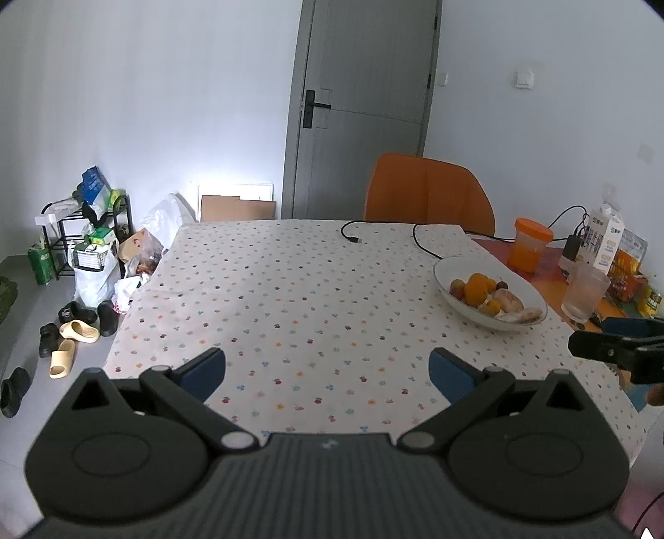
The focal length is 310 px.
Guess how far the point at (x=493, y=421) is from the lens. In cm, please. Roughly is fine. The depth is 6 cm.
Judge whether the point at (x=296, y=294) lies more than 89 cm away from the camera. No
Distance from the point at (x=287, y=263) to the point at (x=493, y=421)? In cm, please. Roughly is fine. About 47 cm, straight-line.
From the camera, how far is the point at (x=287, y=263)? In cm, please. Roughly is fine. About 52 cm from the camera.
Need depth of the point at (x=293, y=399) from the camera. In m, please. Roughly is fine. It's 0.28 m away.
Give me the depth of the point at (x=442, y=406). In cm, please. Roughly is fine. The camera is 29 cm from the point at (x=442, y=406).
